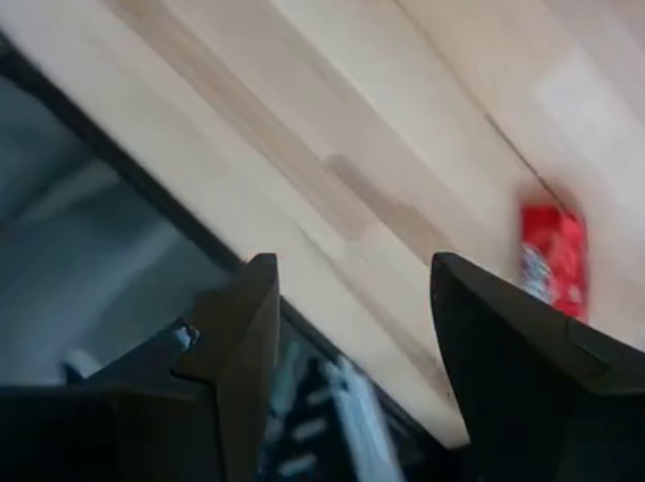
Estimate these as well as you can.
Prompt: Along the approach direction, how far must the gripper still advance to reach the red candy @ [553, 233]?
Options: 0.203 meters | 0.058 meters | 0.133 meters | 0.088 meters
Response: 0.133 meters

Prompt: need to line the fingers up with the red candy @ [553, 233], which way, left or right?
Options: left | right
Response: right

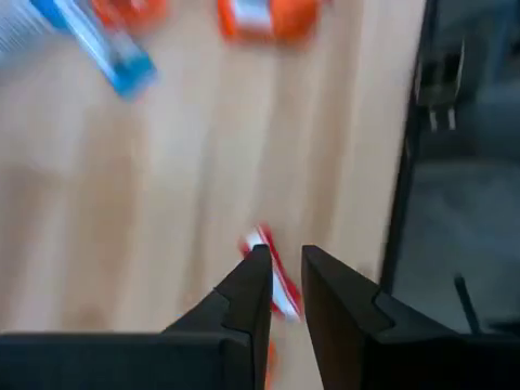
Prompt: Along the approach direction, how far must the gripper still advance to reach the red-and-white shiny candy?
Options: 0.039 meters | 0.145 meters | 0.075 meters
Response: 0.145 meters

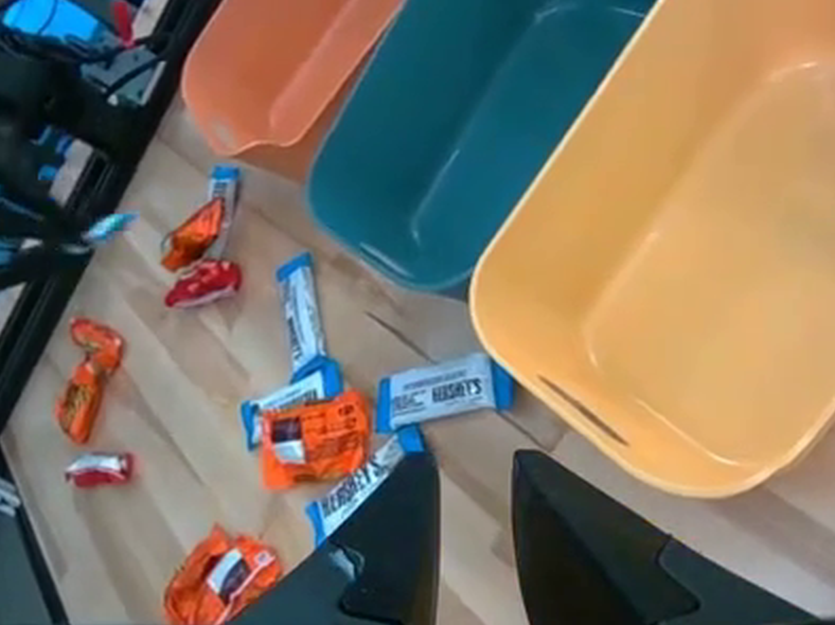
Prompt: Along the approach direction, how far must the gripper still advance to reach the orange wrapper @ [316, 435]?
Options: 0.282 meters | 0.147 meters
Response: 0.282 meters

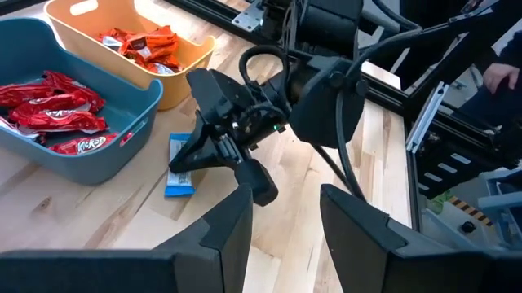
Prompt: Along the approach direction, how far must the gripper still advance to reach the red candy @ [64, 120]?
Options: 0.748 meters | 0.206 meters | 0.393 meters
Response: 0.206 meters

